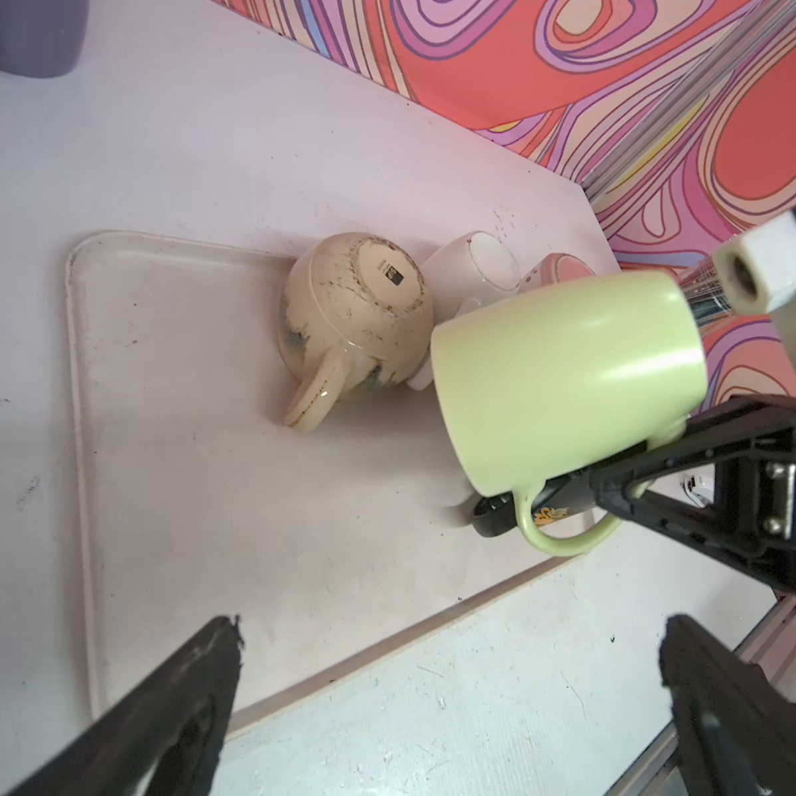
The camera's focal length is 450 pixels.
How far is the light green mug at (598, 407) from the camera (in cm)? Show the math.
Actual size: about 10.6 cm
Edge pixels: (456, 455), (706, 372)
Size in pixels = sqrt((706 - 456)^2 + (455 - 372)^2) = 263 px
Depth = focal length * actual size / size in pixels = 450 * 10.6 / 263 = 18.1 cm
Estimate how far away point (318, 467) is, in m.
0.294
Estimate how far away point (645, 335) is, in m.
0.177
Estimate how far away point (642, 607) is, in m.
0.433
